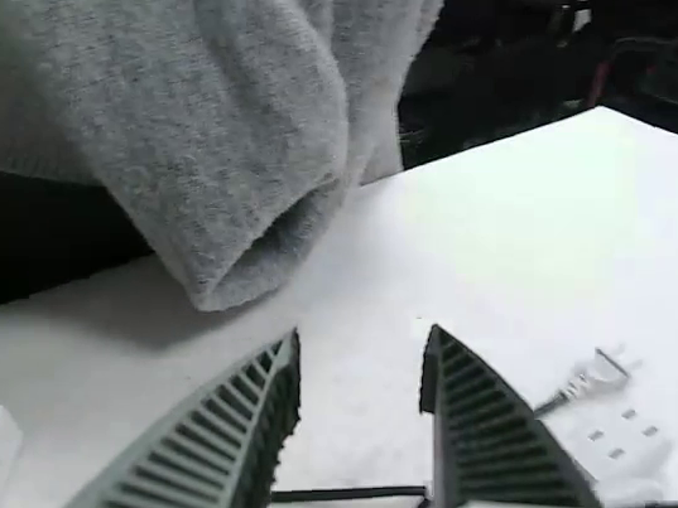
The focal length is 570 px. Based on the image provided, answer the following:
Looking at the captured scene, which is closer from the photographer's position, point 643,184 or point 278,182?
point 278,182

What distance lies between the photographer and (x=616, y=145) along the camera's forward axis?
1.545 ft

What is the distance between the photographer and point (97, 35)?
261 mm

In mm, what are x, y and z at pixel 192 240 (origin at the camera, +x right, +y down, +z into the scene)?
(-78, -7, 304)

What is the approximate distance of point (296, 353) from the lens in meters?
0.127

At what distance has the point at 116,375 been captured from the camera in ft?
0.931

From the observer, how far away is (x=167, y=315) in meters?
0.315

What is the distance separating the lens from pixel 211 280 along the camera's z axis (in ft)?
1.032

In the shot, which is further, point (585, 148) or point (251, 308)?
point (585, 148)

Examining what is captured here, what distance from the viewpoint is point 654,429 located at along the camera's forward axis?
27.3 cm

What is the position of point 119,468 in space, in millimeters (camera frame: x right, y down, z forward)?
(-33, 32, 87)

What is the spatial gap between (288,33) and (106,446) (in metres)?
0.216

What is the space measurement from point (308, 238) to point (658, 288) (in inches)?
8.27

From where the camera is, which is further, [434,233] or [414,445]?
[434,233]

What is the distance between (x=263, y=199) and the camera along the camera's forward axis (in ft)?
1.014

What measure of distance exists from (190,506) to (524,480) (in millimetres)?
49

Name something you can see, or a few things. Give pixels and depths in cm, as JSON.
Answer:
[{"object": "plug", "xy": [594, 372], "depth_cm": 29.7}, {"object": "socket", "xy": [616, 436], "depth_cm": 26.8}]

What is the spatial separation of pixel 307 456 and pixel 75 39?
217 millimetres
